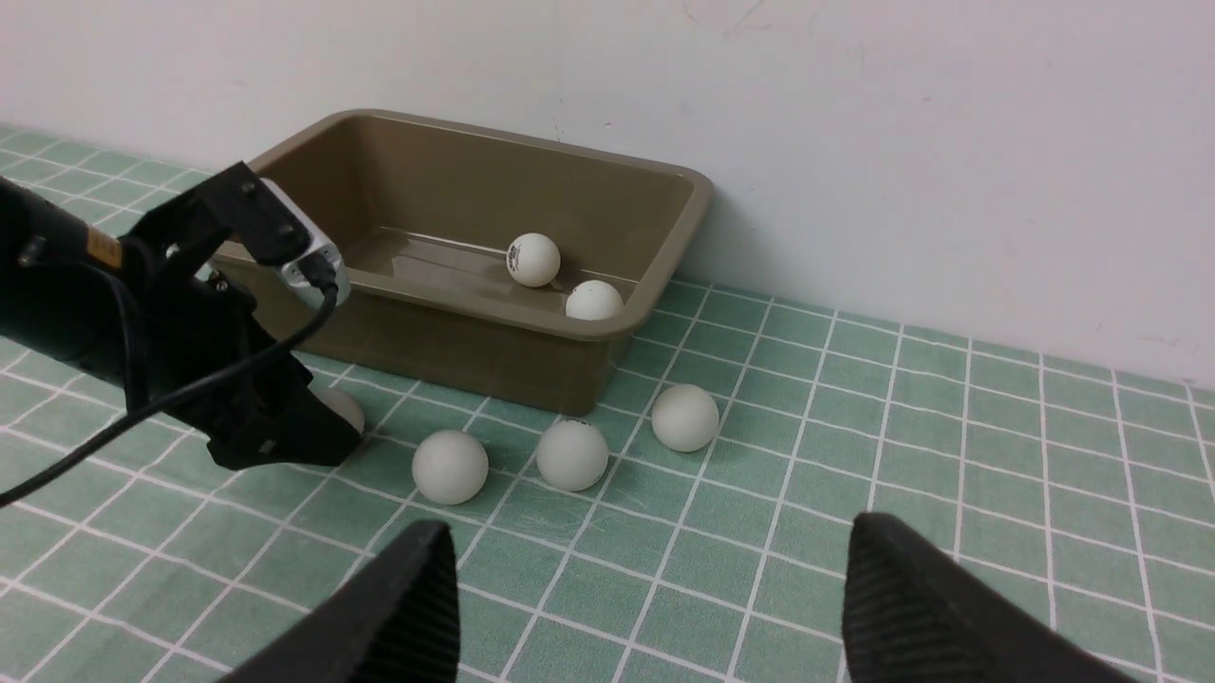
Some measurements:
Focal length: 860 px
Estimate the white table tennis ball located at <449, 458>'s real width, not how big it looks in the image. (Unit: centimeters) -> 3.9
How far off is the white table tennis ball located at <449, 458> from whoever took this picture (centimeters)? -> 45.3
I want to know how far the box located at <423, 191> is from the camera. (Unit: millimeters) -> 683
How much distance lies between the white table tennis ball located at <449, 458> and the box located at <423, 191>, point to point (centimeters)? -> 30.2
